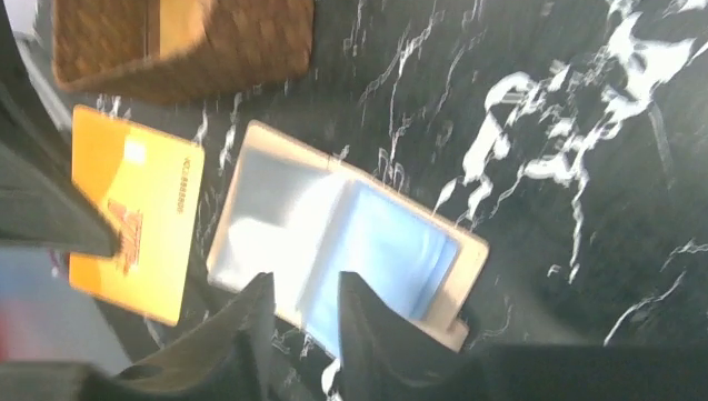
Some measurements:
The surface at (369, 383) lies at roughly 0.060 m from the camera.
Along the camera's viewing axis, the surface at (406, 8) is 0.253 m out.
The surface at (270, 240) has a depth from the camera of 0.290 m.
The distance from the camera to the surface at (415, 169) is 0.250 m.
The range from the camera to the surface at (340, 146) is 0.279 m.
Measured point to point, the surface at (480, 176) and the surface at (415, 169) are 0.035 m apart.
From the lens, the surface at (488, 17) is about 0.227 m away.
The range from the camera to the surface at (480, 176) is 0.229 m.
